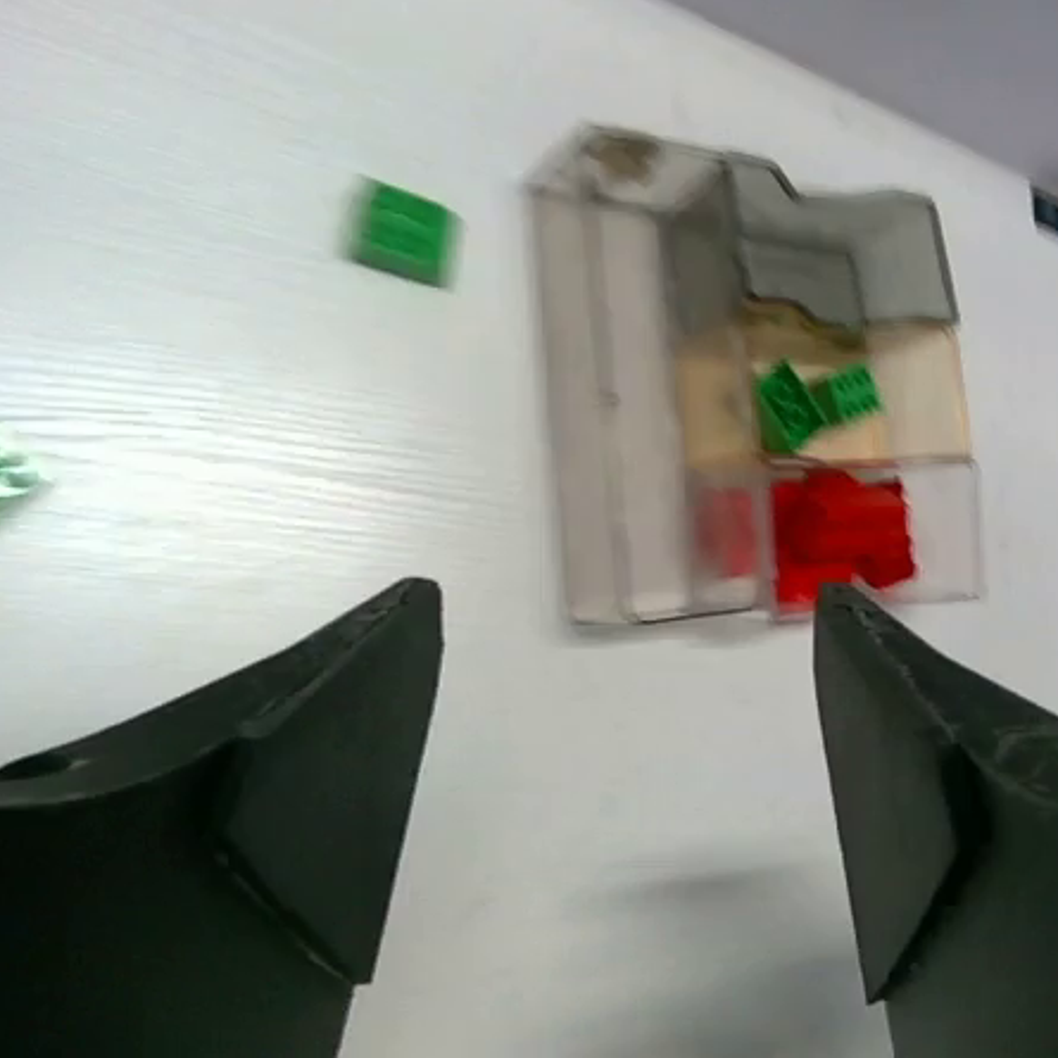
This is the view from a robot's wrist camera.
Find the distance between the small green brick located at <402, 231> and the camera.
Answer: Approximately 0.411 m.
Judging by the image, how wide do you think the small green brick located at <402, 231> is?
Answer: My estimate is 0.043 m.
